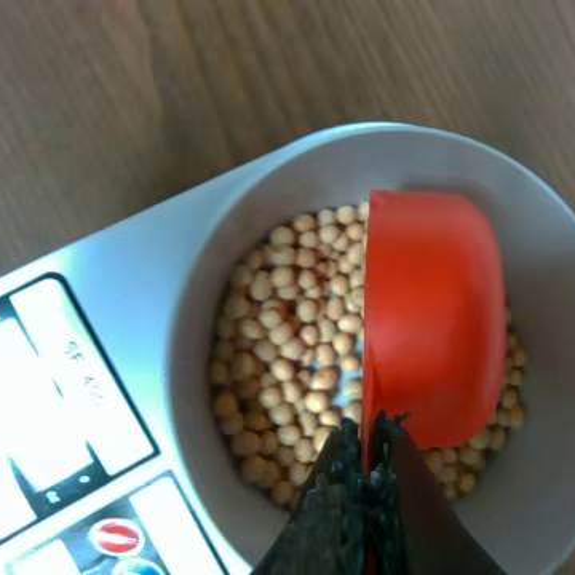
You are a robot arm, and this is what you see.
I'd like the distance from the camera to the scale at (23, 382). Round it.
6 inches
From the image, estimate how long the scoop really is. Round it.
2 inches
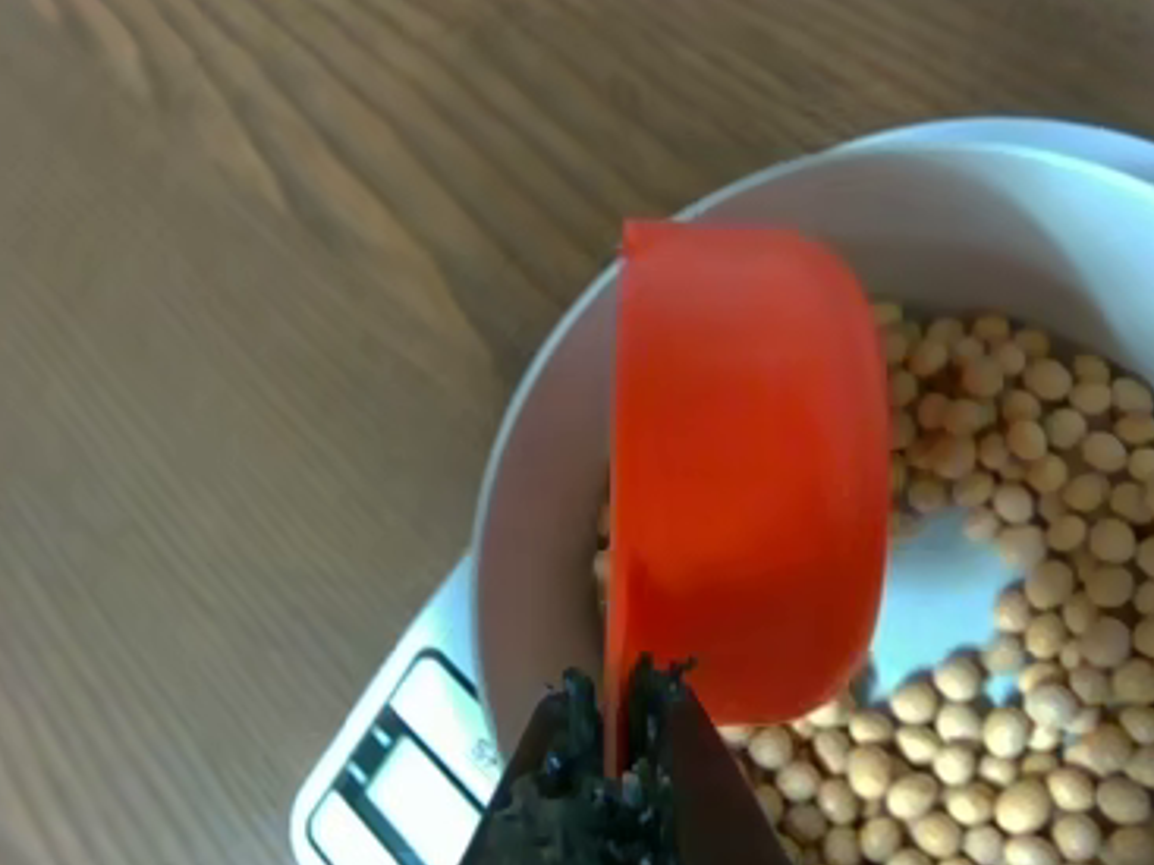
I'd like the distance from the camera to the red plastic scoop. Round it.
4 inches
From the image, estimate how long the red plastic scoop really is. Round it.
2 inches
